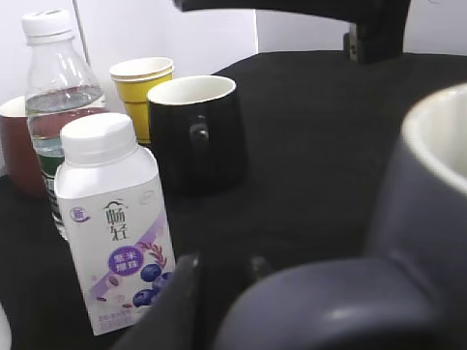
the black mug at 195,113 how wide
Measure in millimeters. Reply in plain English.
The width across the black mug at 195,113 works out to 80 millimeters.

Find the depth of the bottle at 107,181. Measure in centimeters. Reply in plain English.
The range from the camera to the bottle at 107,181 is 24.8 centimeters.

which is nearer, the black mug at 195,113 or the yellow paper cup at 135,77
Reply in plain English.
Checking the black mug at 195,113 against the yellow paper cup at 135,77, the one with less depth is the black mug.

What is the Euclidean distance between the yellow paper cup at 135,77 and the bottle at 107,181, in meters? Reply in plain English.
The bottle at 107,181 lies at a distance from the yellow paper cup at 135,77 of about 0.269 meters.

